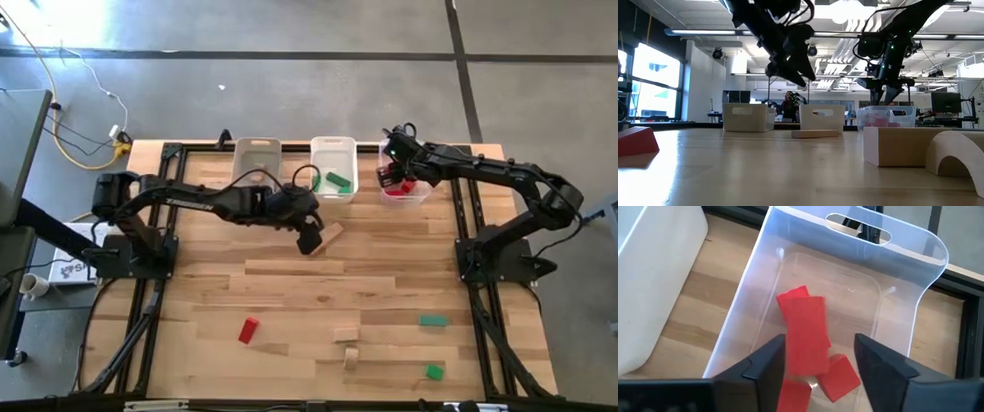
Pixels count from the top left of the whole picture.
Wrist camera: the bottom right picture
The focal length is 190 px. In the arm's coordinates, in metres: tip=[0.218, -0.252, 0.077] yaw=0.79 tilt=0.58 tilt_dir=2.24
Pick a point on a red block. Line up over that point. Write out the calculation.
Red block: at (807, 335)
Where the gripper would land: (807, 345)
Offset right in the picture ≈ -0.006 m
Offset up in the picture ≈ 0.006 m
Picture right, in the arm's axes = (cos(yaw), sin(yaw)) = (cos(0.79), sin(0.79)) = (0.704, 0.710)
Picture up, in the arm's axes = (-sin(yaw), cos(yaw)) = (-0.710, 0.704)
Move = offset right × picture right + offset up × picture up = -0.006 × (0.704, 0.710) + 0.006 × (-0.710, 0.704) = (-0.008, 0.000) m
Goal = tip + move = (0.218, -0.252) + (-0.008, 0.000) = (0.210, -0.252) m
Length of the move = √((-0.008)² + 0.000²) = 0.008 m
Lined up already (within 0.02 m)? 0.008 < 0.02, so yes
